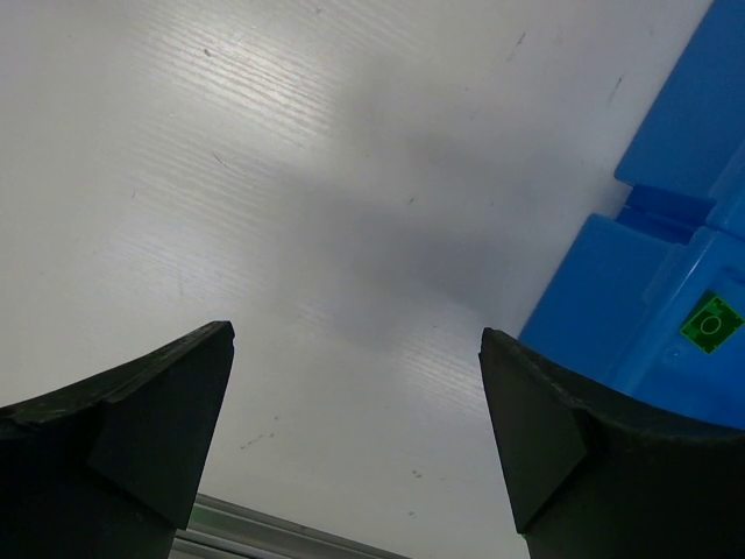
Operator: fingers to the bin at (x=652, y=291) how far
(A) 3.2 cm
(B) 5.2 cm
(C) 8.5 cm
(D) 13.8 cm
Robot: (D) 13.8 cm
